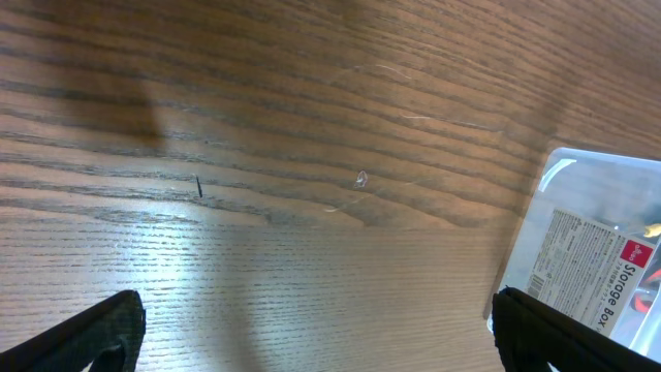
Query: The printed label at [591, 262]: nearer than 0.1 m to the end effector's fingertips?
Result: No
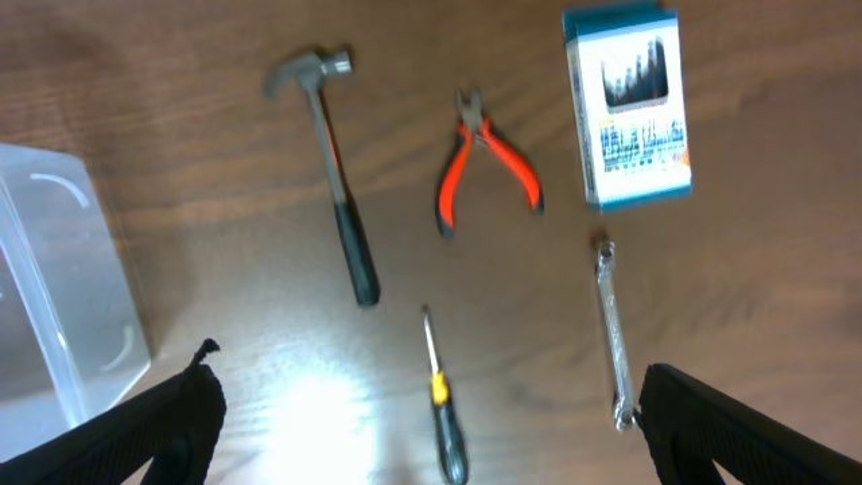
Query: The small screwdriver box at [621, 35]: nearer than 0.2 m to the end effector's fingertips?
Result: No
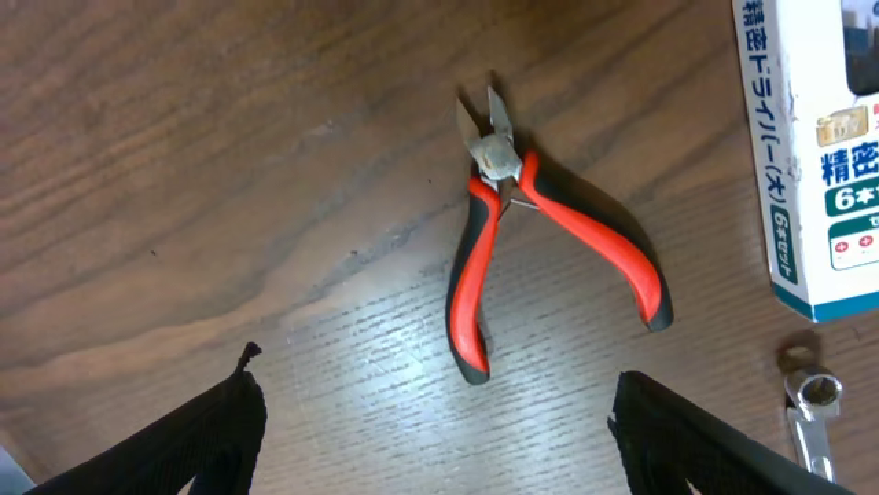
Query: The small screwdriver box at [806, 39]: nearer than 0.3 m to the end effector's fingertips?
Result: Yes
